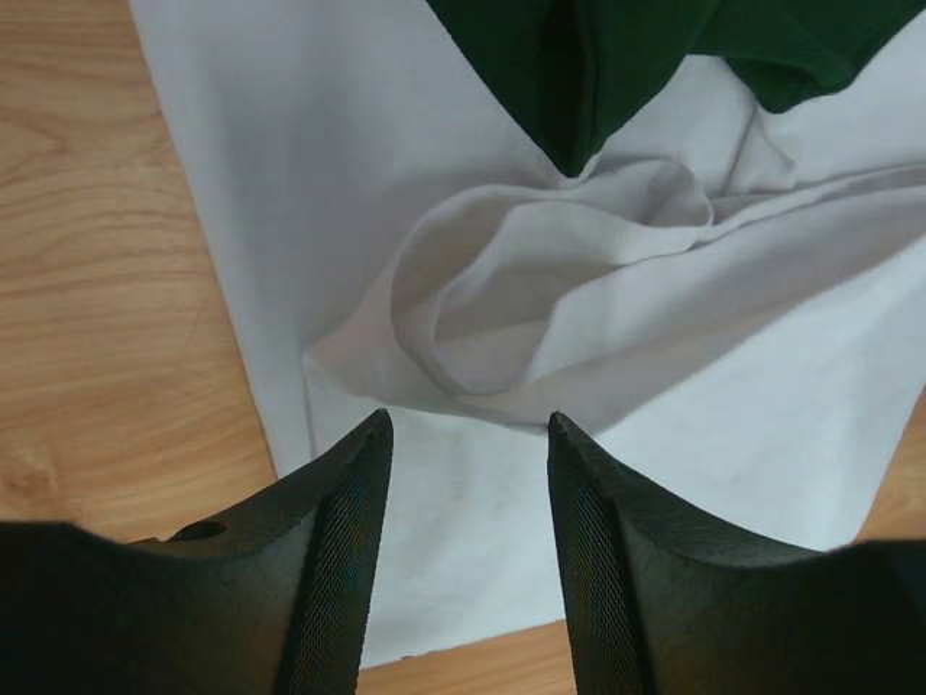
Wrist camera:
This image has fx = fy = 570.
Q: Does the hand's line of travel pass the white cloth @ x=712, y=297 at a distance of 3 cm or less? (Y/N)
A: N
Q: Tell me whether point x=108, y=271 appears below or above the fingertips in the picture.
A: above
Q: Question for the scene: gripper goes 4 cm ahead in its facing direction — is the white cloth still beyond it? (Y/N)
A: Y
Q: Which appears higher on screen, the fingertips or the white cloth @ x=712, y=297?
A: the white cloth @ x=712, y=297
